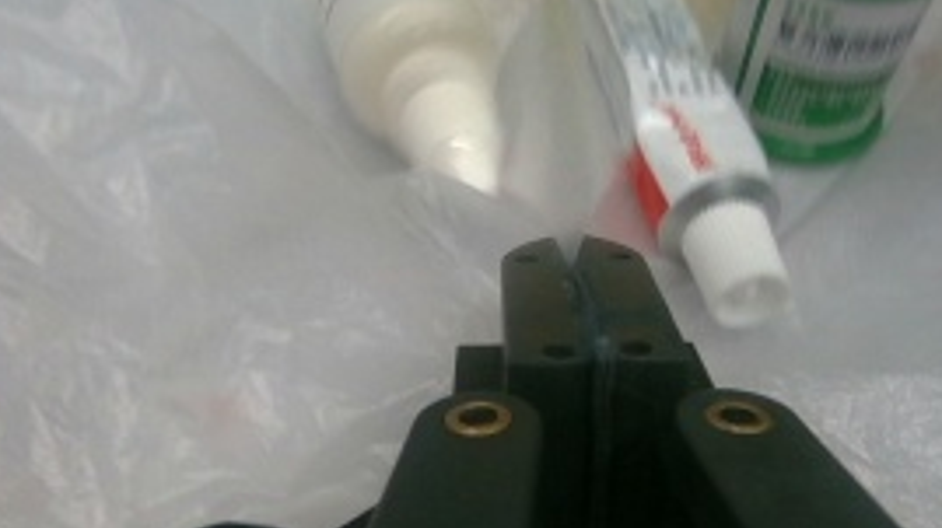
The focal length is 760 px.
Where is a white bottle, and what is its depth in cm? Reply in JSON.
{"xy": [414, 54], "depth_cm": 16.5}
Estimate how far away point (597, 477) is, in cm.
9.0
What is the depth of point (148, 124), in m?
0.16
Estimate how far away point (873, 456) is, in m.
0.13
